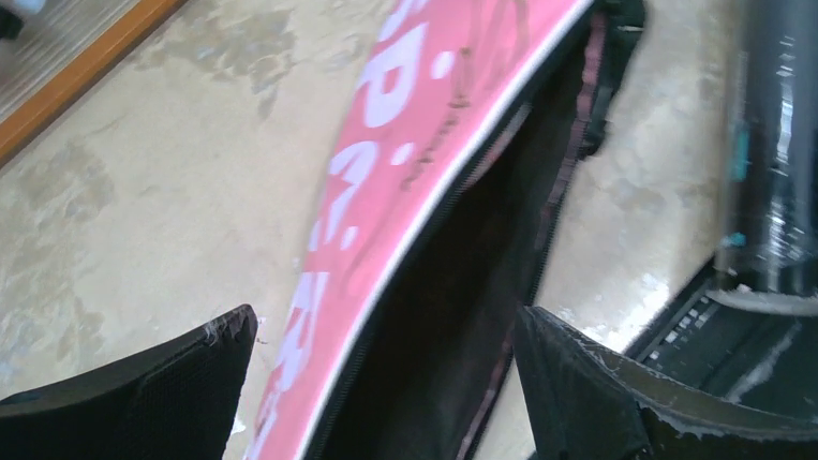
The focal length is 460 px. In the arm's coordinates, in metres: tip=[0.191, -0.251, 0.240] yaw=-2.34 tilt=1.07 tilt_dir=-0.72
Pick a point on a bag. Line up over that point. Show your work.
Bag: at (492, 75)
Going straight down, the gripper lands at: (422, 333)
Offset right in the image ≈ 0.040 m
Offset up in the image ≈ 0.122 m
Image right, in the arm's axes = (cos(yaw), sin(yaw)) = (cos(-2.34), sin(-2.34)) = (-0.696, -0.718)
Image up, in the arm's axes = (-sin(yaw), cos(yaw)) = (0.718, -0.696)
Move = offset right × image right + offset up × image up = 0.040 × (-0.696, -0.718) + 0.122 × (0.718, -0.696) = (0.060, -0.114) m
Target = tip + move = (0.191, -0.251) + (0.060, -0.114) = (0.251, -0.365) m
Distance to move = √(0.060² + (-0.114)²) = 0.129 m
Already lined up (within 0.02 m)? 0.129 ≥ 0.02, so no
